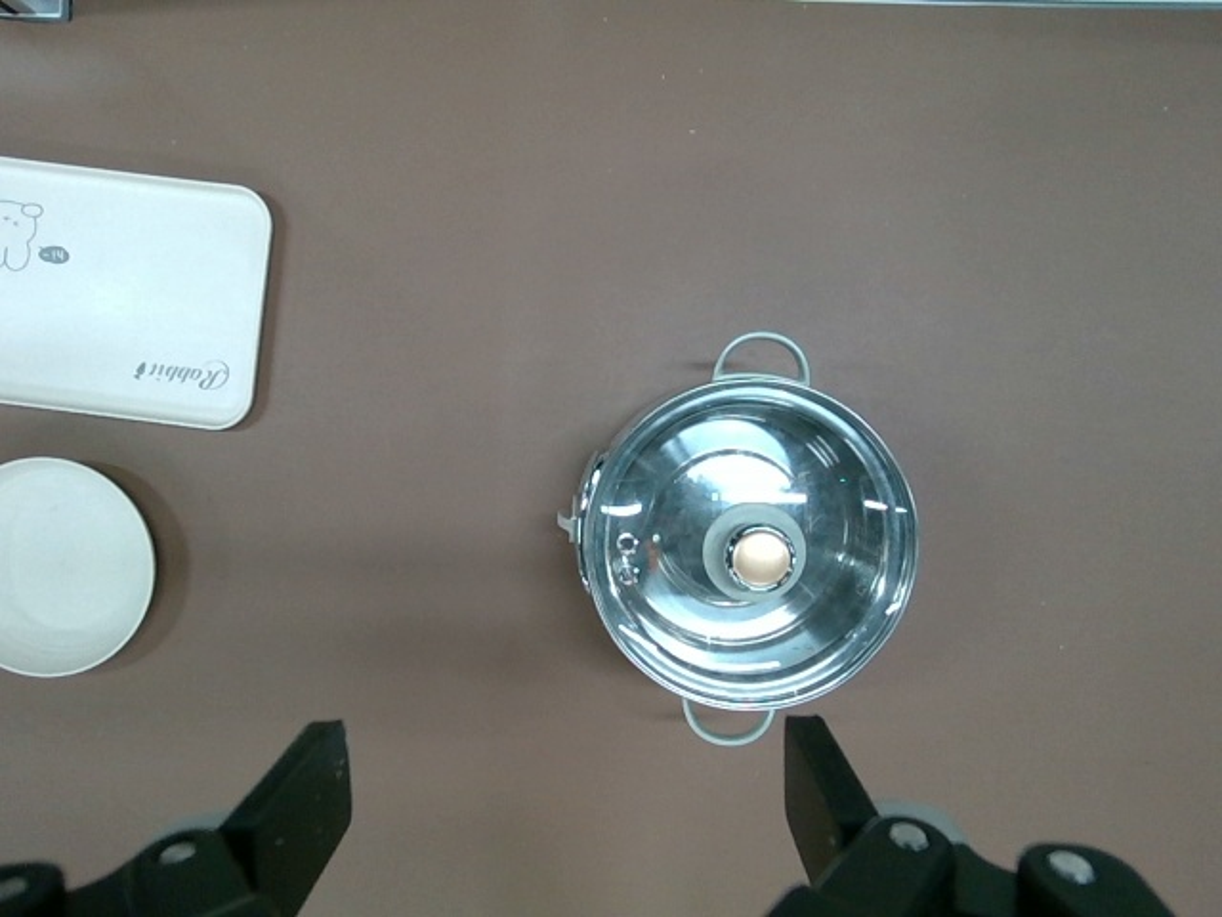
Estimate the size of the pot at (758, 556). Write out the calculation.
Physical span ≈ 24.5 cm
Edges: (625, 652), (874, 432)
Span in the image = √((874 − 625)² + (652 − 432)²) = 332 px
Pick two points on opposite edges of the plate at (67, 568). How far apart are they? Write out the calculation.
Physical span ≈ 19.2 cm
Edges: (78, 463), (78, 673)
Span in the image = 673 − 463 = 210 px
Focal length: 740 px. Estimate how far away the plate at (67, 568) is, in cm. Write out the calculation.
Distance from the camera = focal length × physical span / span in the image = 740 × 19.2 / 210 = 67.7 cm
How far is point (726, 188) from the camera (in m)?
0.659
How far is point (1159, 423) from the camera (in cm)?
65.7
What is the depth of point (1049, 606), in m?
0.665
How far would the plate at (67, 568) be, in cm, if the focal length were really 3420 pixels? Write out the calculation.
Distance from the camera = focal length × physical span / span in the image = 3420 × 19.2 / 210 = 312.7 cm
